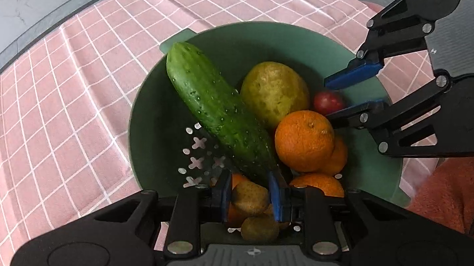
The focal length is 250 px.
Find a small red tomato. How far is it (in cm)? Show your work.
Location: (328, 102)
Opposite edges: (313, 107), (343, 95)
Size in the image = √((343 − 313)² + (107 − 95)²) = 32 px
Physical size ≈ 2.7 cm
Depth = focal length × physical size ÷ size in the image = 250 × 2.7 ÷ 32 = 21.1 cm
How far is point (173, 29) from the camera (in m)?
0.313
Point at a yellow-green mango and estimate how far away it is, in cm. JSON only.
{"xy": [274, 92], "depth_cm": 19.4}
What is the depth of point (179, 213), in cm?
8.4
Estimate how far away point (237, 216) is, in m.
0.156
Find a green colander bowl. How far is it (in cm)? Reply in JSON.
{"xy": [285, 42], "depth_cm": 21.9}
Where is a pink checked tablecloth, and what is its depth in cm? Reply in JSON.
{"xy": [86, 95], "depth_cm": 25.0}
